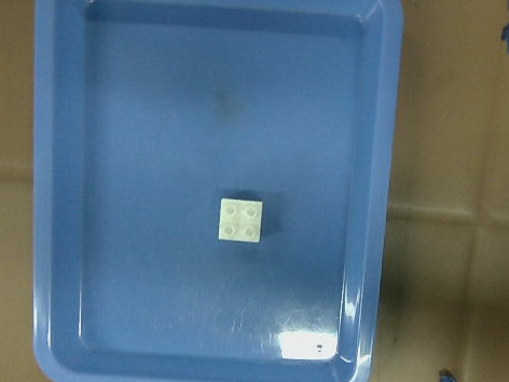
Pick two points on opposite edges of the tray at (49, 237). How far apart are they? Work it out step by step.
True size ≈ 27.1 cm
Edges: (34, 183), (389, 187)
Apparent size = √((389 - 34)² + (187 - 183)²) = 355 px
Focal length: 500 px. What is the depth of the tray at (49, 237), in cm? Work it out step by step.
Distance = focal length · true size / apparent size = 500 · 27.1 / 355 = 38.2 cm
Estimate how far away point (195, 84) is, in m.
0.41
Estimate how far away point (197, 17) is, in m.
0.40
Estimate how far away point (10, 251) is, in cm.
42.8
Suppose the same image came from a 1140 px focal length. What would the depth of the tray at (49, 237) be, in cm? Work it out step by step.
Distance = focal length · true size / apparent size = 1140 · 27.1 / 355 = 87.0 cm
